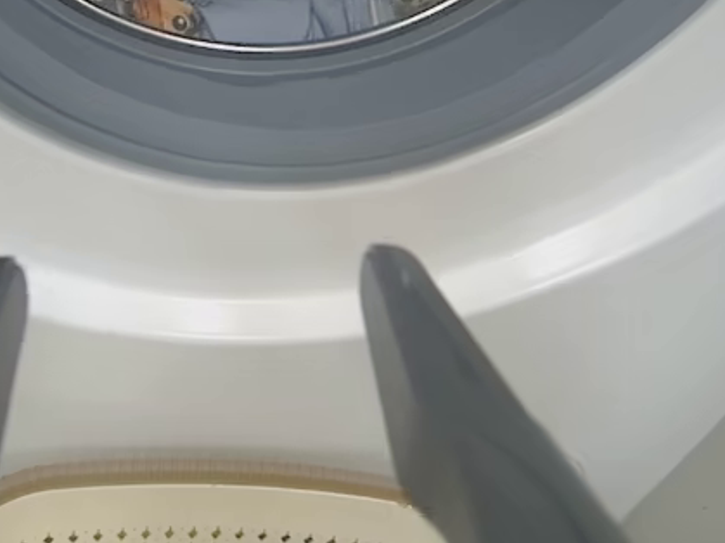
z offset pixel (573, 376) from pixel (407, 25) ... 82 mm
z offset pixel (538, 301) from pixel (364, 89) ... 52 mm
z offset pixel (51, 523) from pixel (355, 76) ... 54 mm
direct distance pixel (355, 76)–pixel (573, 376) ... 185 mm
depth at pixel (260, 504) ... 414 mm
real distance pixel (260, 504) to pixel (364, 89) ... 203 mm
straight-line distance pixel (51, 523) to pixel (407, 25) ... 269 mm
